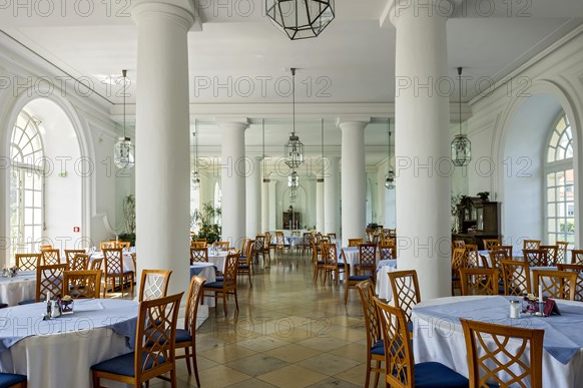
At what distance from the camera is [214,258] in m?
8.37

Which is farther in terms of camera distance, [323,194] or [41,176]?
[323,194]

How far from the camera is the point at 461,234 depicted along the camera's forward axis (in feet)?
35.4

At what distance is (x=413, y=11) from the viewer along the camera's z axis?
16.2 feet

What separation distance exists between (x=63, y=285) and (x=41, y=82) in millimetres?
5456

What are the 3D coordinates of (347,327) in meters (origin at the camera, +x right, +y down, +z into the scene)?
(0.71, 1.71, 5.89)

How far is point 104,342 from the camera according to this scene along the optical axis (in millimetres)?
3190

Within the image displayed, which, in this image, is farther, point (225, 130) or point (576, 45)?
point (225, 130)

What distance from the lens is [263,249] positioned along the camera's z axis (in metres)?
13.6

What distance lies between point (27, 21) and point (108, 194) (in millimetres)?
6651

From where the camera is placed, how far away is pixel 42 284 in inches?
204

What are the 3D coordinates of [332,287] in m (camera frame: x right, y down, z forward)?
(0.80, 1.84, 9.05)

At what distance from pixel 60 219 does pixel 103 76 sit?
3.37m

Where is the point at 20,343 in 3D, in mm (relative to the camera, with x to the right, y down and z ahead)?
(-1726, 951, 2924)

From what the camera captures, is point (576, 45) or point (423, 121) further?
point (576, 45)

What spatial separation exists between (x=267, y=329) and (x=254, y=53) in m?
4.56

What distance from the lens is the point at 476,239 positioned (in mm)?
10350

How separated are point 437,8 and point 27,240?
28.2 feet

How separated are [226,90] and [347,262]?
4.60 m

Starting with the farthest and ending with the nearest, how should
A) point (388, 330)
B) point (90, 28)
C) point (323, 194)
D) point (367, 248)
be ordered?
point (323, 194), point (367, 248), point (90, 28), point (388, 330)

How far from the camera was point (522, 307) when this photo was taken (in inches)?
132

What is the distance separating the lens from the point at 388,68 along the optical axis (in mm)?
8652

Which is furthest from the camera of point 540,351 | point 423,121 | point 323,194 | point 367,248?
point 323,194
